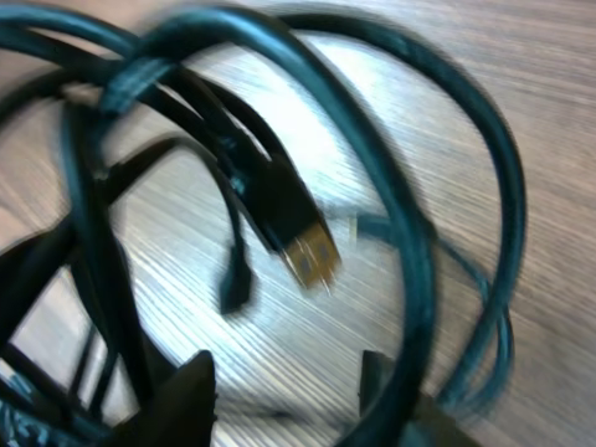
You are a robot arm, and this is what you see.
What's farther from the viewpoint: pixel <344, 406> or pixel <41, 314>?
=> pixel <41, 314>
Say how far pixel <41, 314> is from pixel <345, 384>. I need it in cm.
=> around 39.3 centimeters
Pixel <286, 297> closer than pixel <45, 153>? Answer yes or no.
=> yes
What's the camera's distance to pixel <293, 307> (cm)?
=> around 30.1 centimeters
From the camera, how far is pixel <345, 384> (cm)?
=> around 27.8 centimeters
